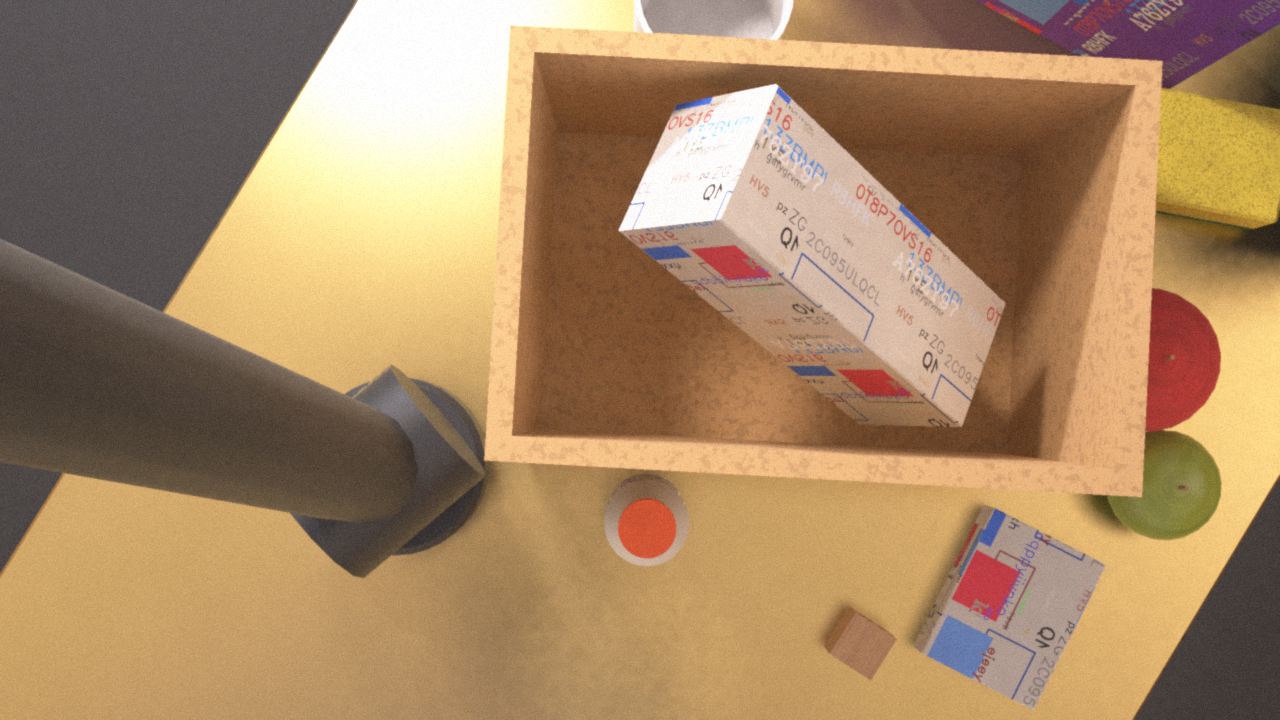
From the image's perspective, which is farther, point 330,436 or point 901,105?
point 901,105

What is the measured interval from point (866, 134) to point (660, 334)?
168mm

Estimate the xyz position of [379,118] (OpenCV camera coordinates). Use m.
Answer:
(-0.156, -0.144, 0.950)

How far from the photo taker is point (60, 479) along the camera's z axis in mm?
945

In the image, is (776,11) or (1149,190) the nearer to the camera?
(1149,190)

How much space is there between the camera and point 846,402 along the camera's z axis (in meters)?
0.83

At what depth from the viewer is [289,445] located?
61.9cm

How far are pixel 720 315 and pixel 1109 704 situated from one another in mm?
325

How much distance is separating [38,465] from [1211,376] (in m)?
0.64

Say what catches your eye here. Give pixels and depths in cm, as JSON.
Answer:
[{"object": "box", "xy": [1009, 606], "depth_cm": 91.5}]

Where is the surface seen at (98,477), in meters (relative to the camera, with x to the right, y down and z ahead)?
(-0.177, 0.038, 0.521)

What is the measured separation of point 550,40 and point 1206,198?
1.349 ft

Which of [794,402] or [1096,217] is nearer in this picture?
[1096,217]

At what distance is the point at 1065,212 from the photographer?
0.84 meters

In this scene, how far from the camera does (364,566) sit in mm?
830

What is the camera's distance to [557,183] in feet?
3.10

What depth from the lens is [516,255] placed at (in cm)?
72.8

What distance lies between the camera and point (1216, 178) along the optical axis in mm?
911
